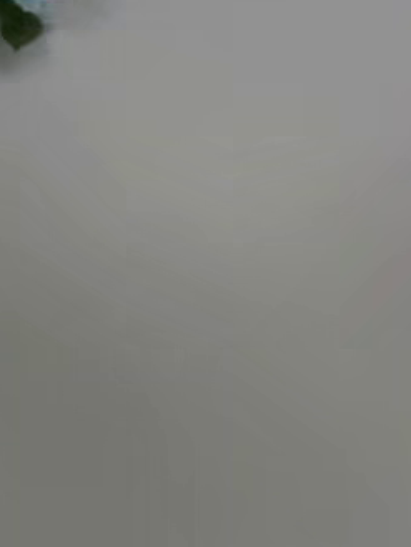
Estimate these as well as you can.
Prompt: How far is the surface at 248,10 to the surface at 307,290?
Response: About 35.3 cm

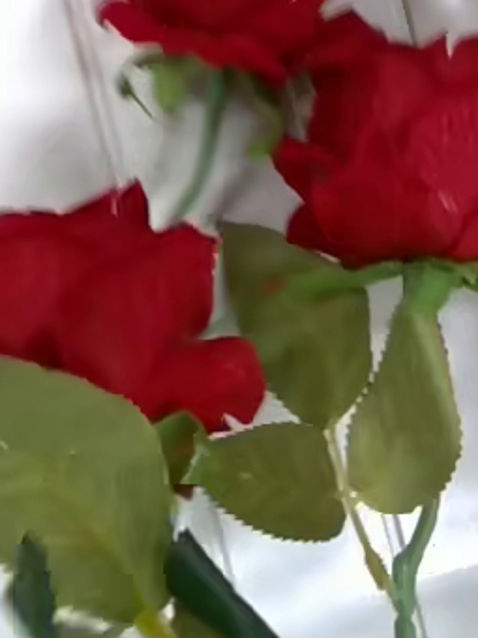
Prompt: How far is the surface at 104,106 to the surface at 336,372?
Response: About 11.1 cm

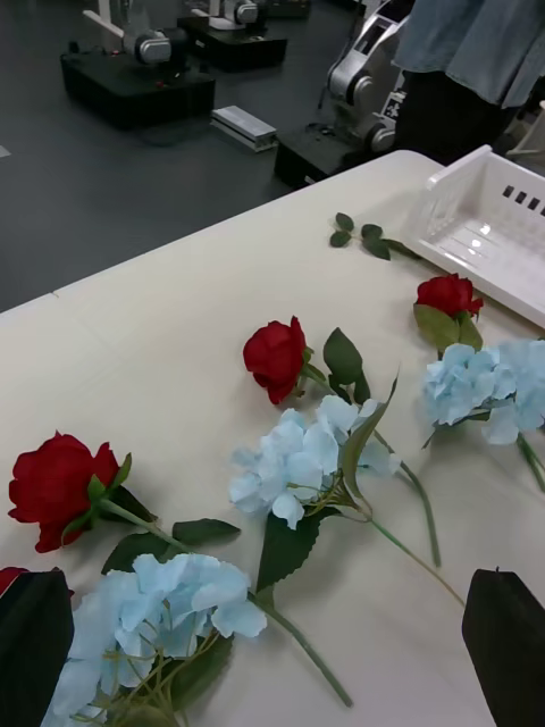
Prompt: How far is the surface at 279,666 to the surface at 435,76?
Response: About 131.3 cm

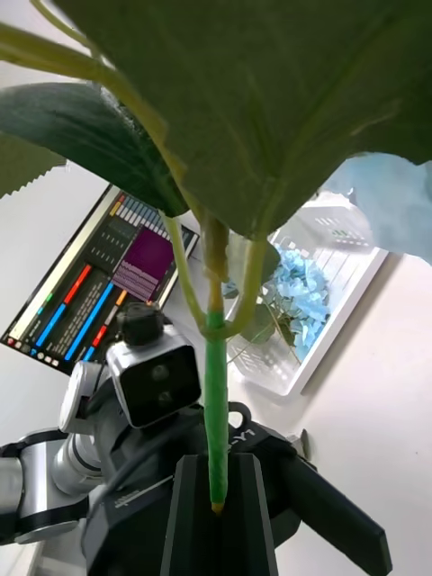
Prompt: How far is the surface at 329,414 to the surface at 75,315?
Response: About 165.1 cm

